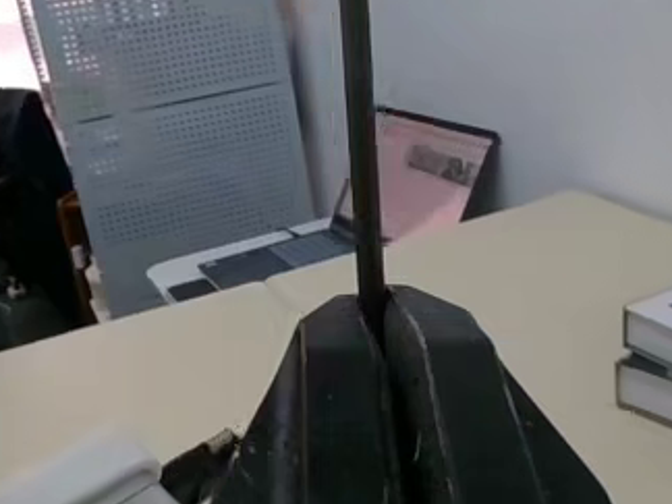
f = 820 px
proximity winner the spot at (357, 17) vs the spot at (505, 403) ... The spot at (505, 403).
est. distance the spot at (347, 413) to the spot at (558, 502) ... 1.8 cm.
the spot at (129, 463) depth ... 16.2 cm.
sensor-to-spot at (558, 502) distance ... 6.5 cm.
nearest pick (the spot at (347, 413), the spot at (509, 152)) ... The spot at (347, 413).
